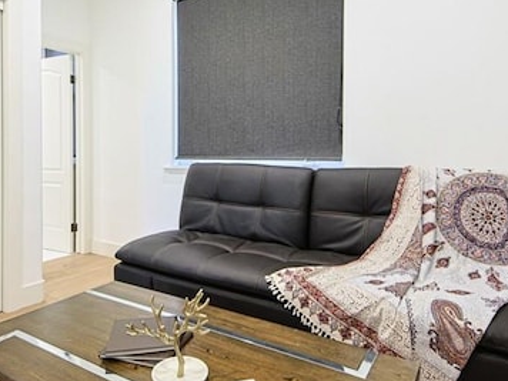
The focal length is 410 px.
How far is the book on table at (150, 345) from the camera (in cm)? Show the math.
Opposite edges: (104, 344), (191, 339)
Real size ≈ 26.3 cm
Size in pixels = √((191 - 104)² + (344 - 339)²) = 87 px
Depth = focal length × real size / size in pixels = 410 × 26.3 / 87 = 123.9 cm
